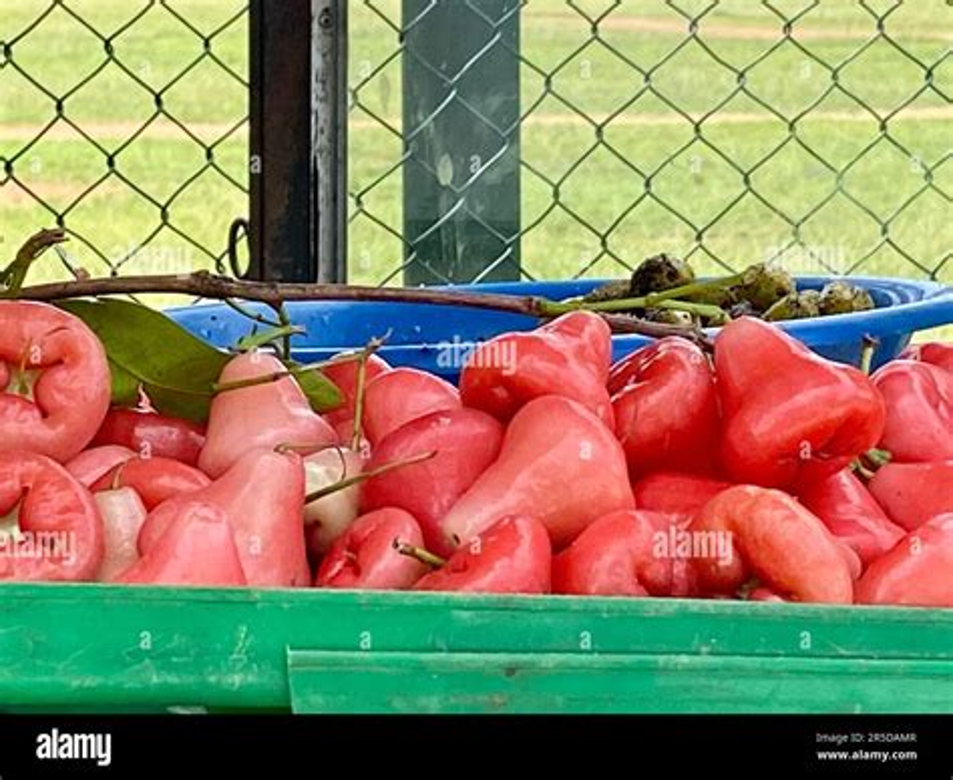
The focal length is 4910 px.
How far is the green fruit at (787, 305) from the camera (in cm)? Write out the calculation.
Edge pixels: (761, 315), (819, 308)
Actual size ≈ 2.7 cm
Size in pixels = sqrt((819 - 761)^2 + (315 - 308)^2) = 58 px
Depth = focal length * actual size / size in pixels = 4910 * 2.7 / 58 = 228.6 cm
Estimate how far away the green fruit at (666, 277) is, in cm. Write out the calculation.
Edge pixels: (629, 290), (694, 272)
Actual size ≈ 3.2 cm
Size in pixels = sqrt((694 - 629)^2 + (290 - 272)^2) = 67 px
Depth = focal length * actual size / size in pixels = 4910 * 3.2 / 67 = 234.5 cm
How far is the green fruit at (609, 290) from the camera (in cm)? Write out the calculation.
Edge pixels: (583, 297), (630, 291)
Actual size ≈ 2.2 cm
Size in pixels = sqrt((630 - 583)^2 + (297 - 291)^2) = 47 px
Depth = focal length * actual size / size in pixels = 4910 * 2.2 / 47 = 229.8 cm
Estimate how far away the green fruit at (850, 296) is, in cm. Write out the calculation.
Edge pixels: (819, 305), (873, 298)
Actual size ≈ 2.5 cm
Size in pixels = sqrt((873 - 819)^2 + (305 - 298)^2) = 54 px
Depth = focal length * actual size / size in pixels = 4910 * 2.5 / 54 = 227.3 cm
